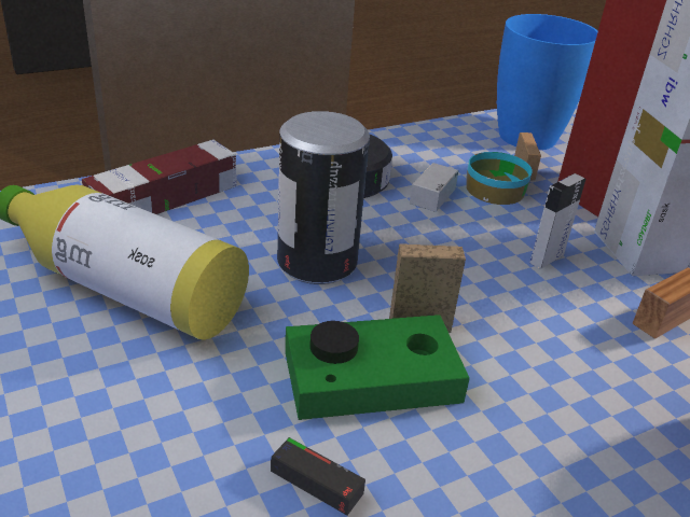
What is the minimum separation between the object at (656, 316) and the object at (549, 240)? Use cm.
Roughly 8.8 cm.
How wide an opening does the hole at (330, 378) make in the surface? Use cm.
Roughly 0.7 cm.
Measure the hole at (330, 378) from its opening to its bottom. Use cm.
Roughly 0.5 cm.
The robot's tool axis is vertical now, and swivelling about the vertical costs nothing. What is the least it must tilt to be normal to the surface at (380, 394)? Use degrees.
Roughly 90 degrees.
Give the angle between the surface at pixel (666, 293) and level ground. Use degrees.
Roughly 1 degree.
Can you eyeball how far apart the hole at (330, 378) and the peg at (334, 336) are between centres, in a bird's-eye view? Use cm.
Roughly 3.0 cm.
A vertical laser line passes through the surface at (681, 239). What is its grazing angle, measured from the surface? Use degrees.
Roughly 0 degrees.
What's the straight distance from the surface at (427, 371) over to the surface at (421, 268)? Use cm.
Roughly 7.4 cm.
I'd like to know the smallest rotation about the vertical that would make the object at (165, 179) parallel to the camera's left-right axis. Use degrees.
Roughly 42 degrees.
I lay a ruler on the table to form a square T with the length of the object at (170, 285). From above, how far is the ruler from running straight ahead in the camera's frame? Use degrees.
Roughly 29 degrees.
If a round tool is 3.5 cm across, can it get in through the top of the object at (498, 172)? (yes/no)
Yes.
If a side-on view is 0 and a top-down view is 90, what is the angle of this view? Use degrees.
Roughly 35 degrees.
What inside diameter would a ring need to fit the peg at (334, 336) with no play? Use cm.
Roughly 3.2 cm.
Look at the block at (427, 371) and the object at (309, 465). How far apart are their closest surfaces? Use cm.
Roughly 2.7 cm.
